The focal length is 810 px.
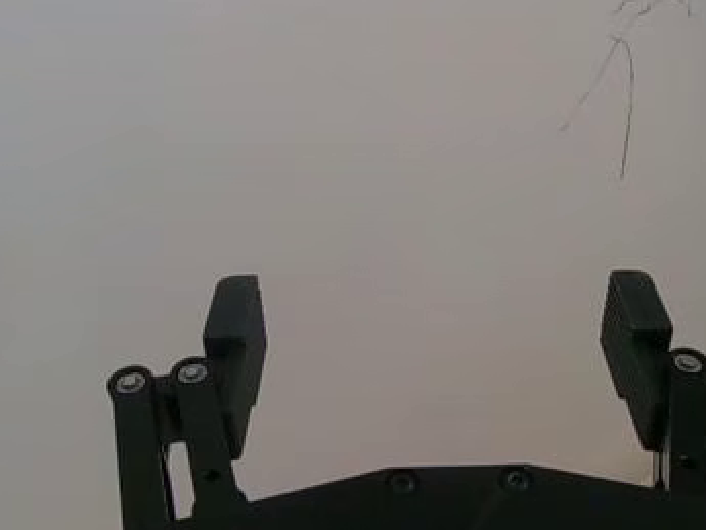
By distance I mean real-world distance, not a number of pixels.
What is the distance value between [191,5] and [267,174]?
9.3 cm

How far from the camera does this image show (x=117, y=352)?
0.393 m

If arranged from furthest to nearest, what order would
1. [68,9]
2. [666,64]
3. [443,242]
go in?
[666,64] → [443,242] → [68,9]

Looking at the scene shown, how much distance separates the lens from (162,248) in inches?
15.70

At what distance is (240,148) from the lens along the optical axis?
1.355ft

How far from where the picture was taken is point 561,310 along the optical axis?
23.79 inches

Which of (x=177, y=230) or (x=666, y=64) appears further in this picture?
(x=666, y=64)

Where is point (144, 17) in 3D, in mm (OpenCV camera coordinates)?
(-94, -113, 369)

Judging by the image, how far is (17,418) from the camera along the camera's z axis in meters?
0.371

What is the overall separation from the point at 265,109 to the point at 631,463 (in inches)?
18.84

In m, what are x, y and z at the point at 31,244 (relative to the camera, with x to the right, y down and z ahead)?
(-0.139, -0.009, 0.362)

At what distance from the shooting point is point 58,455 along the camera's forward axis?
15.15 inches

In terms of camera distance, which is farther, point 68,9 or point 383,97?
point 383,97

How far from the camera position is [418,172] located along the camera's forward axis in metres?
0.489

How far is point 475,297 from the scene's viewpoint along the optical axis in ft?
1.780

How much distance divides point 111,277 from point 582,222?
13.99 inches

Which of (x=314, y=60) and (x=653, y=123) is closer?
(x=314, y=60)

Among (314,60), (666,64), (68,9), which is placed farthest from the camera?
(666,64)

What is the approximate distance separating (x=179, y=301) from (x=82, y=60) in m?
0.123

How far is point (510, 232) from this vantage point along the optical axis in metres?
0.551

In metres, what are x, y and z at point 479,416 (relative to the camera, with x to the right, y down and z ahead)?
(0.090, 0.106, 0.568)

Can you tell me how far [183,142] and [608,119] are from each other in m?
0.341
